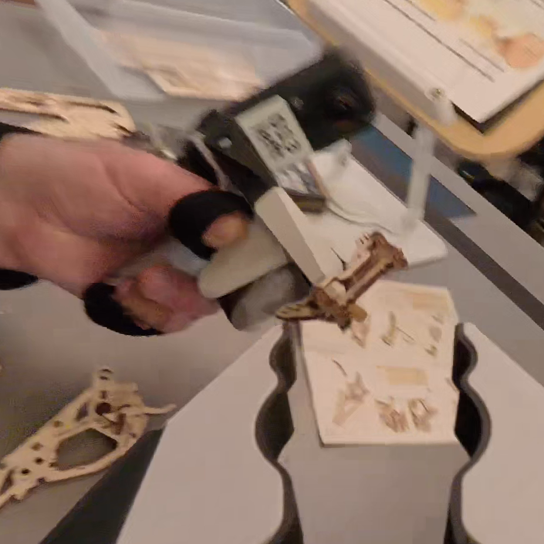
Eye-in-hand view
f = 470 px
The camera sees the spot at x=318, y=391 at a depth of 36 centimeters.
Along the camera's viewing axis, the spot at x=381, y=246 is 18 centimeters out.
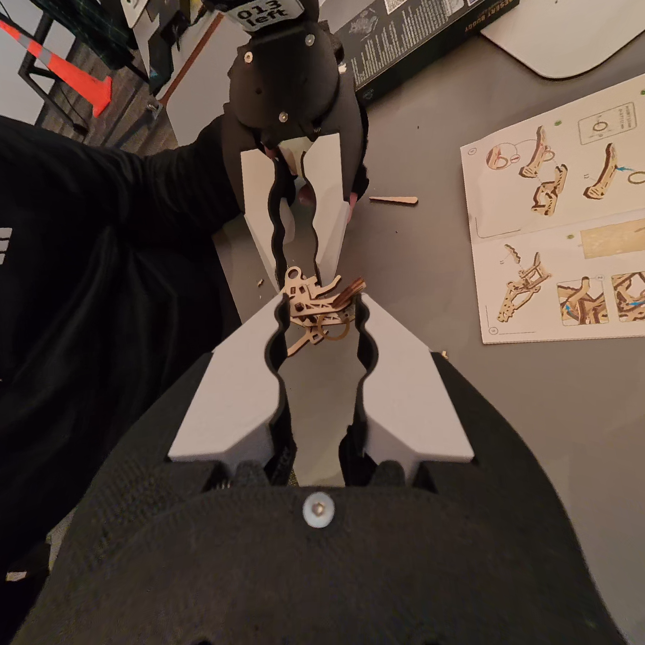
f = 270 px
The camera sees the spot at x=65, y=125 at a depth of 312 centimeters.
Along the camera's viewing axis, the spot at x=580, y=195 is 20 centimeters out.
